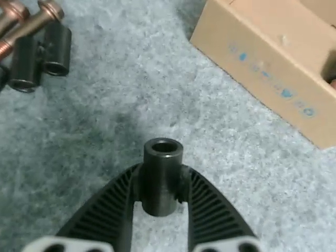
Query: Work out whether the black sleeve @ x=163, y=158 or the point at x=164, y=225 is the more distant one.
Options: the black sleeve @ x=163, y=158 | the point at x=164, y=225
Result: the point at x=164, y=225
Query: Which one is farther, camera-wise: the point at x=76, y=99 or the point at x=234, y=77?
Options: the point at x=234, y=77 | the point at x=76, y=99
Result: the point at x=234, y=77
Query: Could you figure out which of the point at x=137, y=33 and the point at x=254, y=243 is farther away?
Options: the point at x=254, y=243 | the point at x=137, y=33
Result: the point at x=137, y=33
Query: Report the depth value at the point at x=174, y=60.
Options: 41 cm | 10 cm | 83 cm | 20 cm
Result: 20 cm
